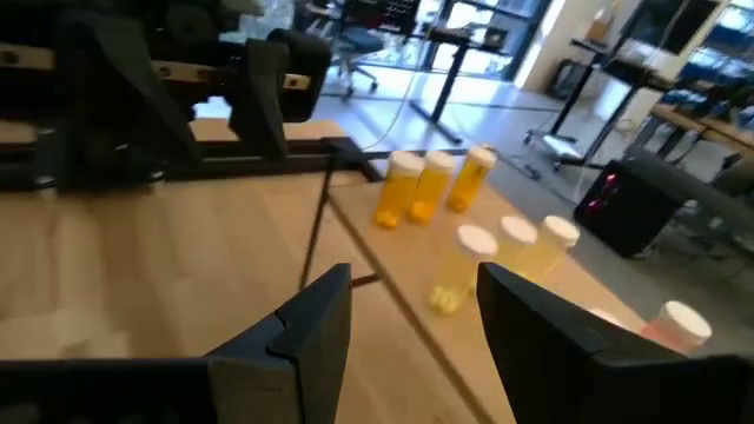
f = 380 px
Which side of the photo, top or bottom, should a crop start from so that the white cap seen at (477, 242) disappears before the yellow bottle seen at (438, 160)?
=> Bottom.
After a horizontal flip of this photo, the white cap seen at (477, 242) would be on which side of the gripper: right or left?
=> Left.
